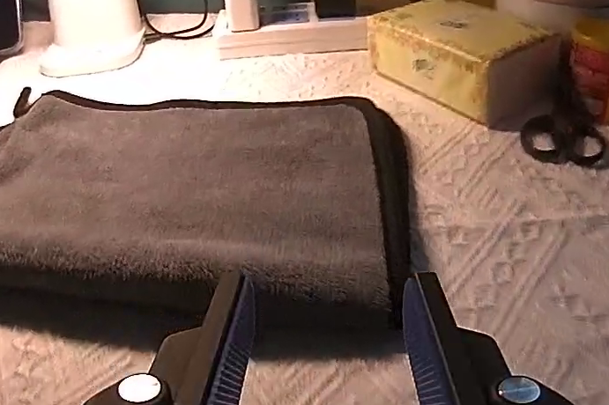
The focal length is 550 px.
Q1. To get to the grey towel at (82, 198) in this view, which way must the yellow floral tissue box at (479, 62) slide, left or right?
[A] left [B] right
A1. [A] left

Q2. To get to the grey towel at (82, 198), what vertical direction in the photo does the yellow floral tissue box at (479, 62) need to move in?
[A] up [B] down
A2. [B] down

